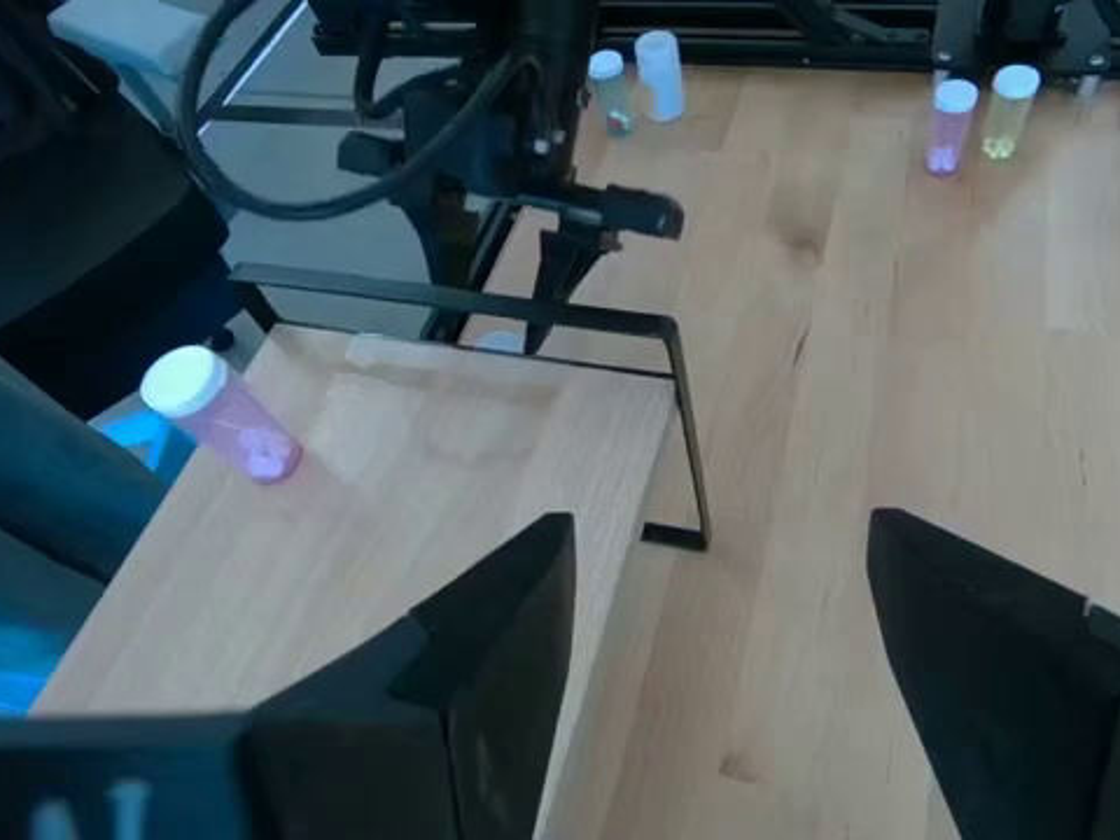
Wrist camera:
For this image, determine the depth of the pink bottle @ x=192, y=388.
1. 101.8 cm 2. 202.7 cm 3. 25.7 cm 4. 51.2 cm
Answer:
3
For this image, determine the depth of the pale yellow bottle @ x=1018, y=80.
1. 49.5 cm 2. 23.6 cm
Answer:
1
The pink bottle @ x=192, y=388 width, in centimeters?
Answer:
2.8 cm
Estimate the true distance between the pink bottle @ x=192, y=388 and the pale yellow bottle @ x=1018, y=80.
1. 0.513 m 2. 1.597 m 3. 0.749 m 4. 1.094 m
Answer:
1
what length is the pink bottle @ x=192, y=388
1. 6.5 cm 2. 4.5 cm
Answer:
1
